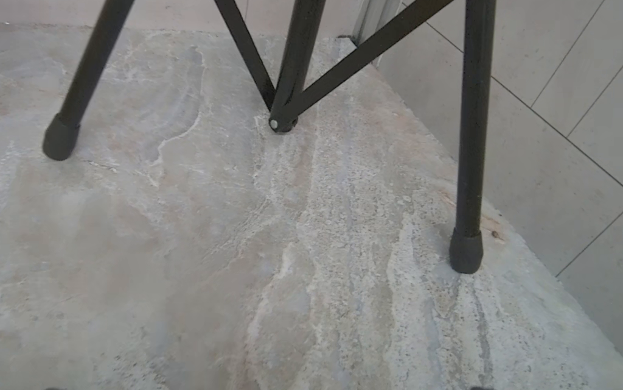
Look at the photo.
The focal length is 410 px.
Query: How far away from the viewer does the point at (563, 25) sit?
Result: 31.5 cm.
Query: How much is the distance from the point at (152, 186) to the point at (528, 188)?
Result: The distance is about 28.9 cm.
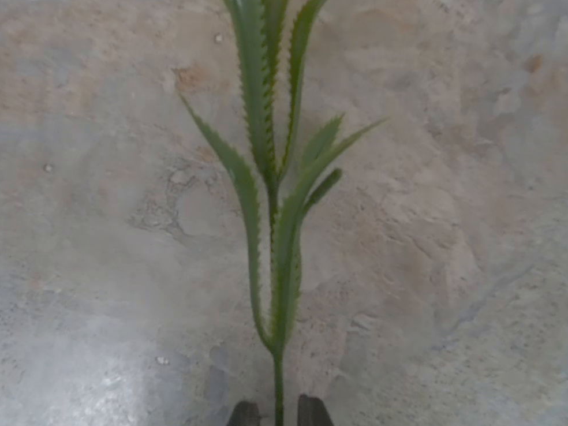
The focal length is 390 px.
Query: How far away from the viewer does the point at (5, 70) sit?
Result: 9.7 cm.
Query: How much is the distance from the point at (434, 78) to the point at (488, 96)?
Result: The distance is about 1.6 cm.
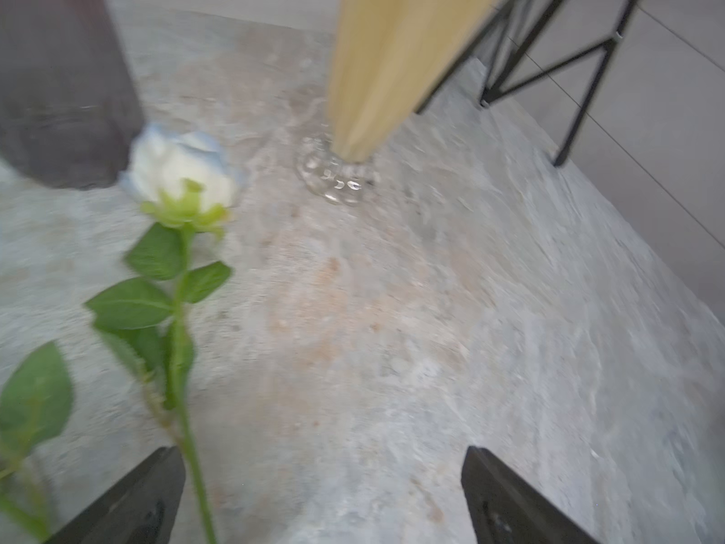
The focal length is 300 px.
Query: How far away from the viewer does the point at (103, 379) sit?
Result: 15.2 cm.
Query: How much is the distance from the point at (352, 157) to the point at (301, 522)?
Result: The distance is about 25.3 cm.
